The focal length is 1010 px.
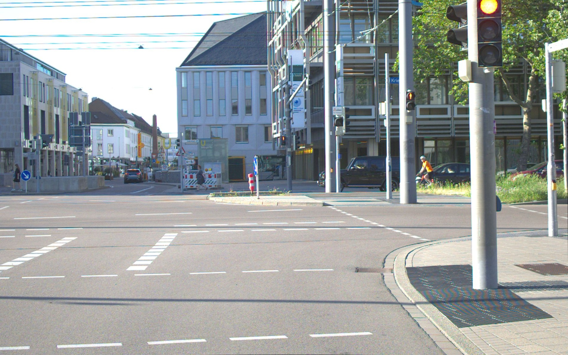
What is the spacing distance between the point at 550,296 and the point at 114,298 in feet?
15.4

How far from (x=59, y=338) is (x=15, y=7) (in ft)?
88.5

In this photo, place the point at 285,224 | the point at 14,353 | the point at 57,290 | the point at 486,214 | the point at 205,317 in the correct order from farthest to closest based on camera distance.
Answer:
the point at 486,214
the point at 285,224
the point at 57,290
the point at 205,317
the point at 14,353

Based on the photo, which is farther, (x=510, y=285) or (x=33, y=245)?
(x=33, y=245)

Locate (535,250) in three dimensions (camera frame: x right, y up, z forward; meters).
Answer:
(4.01, -1.20, 16.03)

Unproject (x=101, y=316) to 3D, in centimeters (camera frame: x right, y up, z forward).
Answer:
(-174, -136, 979)

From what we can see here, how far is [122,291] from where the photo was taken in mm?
11473

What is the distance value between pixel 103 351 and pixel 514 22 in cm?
5254

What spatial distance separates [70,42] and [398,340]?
97.8ft

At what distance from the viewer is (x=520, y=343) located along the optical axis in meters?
8.28

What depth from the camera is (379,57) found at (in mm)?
66683

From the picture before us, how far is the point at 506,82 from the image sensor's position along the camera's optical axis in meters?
67.8

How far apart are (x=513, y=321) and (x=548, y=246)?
775 cm

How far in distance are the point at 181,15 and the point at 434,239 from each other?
2014 cm

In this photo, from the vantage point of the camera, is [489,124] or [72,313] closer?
[72,313]

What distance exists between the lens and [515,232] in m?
20.1

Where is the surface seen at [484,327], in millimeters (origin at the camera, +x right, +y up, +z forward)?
(1797, -1358, 8999)

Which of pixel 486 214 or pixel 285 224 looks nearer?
pixel 285 224

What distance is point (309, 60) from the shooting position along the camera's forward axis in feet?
220

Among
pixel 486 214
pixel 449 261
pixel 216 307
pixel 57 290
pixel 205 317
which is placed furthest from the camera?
pixel 486 214

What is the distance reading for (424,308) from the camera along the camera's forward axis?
1035cm

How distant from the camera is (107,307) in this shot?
34.1ft

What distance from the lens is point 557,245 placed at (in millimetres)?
17025
